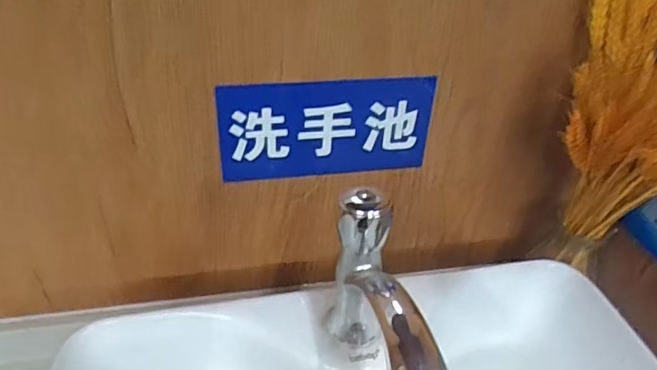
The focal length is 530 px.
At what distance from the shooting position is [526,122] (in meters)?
0.525

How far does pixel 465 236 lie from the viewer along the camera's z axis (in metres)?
0.608

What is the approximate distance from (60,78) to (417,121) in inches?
12.16

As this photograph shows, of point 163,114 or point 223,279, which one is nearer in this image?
point 163,114

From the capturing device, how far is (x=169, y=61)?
16.48 inches

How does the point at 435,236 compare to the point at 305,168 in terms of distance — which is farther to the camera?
the point at 435,236

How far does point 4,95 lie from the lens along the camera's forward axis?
1.318 ft

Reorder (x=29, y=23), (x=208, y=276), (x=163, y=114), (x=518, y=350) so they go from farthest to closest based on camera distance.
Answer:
(x=208, y=276) → (x=518, y=350) → (x=163, y=114) → (x=29, y=23)

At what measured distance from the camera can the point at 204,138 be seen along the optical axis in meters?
0.465

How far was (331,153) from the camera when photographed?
0.503m

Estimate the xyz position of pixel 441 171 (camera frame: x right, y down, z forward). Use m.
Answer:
(0.116, -0.014, 0.540)

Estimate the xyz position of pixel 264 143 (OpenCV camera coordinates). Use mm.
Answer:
(-58, -38, 480)

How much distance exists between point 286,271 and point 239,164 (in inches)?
6.16

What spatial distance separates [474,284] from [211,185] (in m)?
0.284

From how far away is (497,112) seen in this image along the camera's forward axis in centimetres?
50.6

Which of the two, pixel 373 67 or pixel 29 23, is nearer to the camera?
pixel 29 23

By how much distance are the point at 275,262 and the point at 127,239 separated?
0.153m

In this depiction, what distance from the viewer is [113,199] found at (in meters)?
0.484

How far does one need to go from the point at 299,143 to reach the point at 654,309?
389 millimetres

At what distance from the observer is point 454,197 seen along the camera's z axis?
0.566 meters

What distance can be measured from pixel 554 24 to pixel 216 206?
1.143 ft

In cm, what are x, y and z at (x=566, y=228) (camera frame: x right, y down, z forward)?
(23.6, 4.3, 52.2)

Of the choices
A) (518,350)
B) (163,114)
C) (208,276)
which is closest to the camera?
(163,114)
